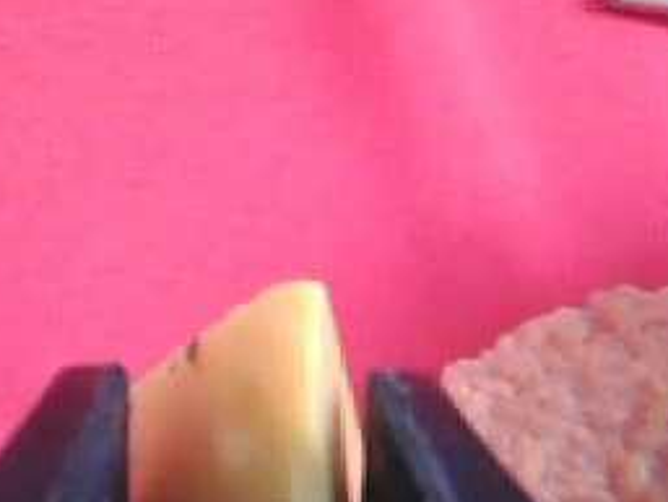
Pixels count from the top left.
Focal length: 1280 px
### From where this photo was taken, how far away is the spot at (6, 329) in cm?
From the viewpoint of this photo, the spot at (6, 329) is 17 cm away.

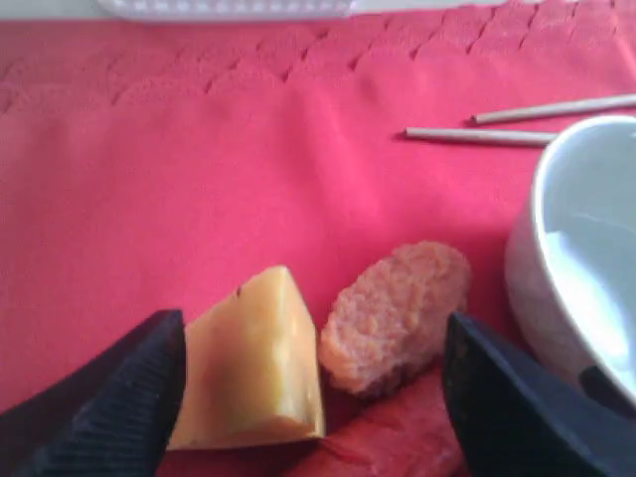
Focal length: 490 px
### From where this photo was taken, how far away is the spot at (435, 412) in cm?
From the viewpoint of this photo, the spot at (435, 412) is 14 cm away.

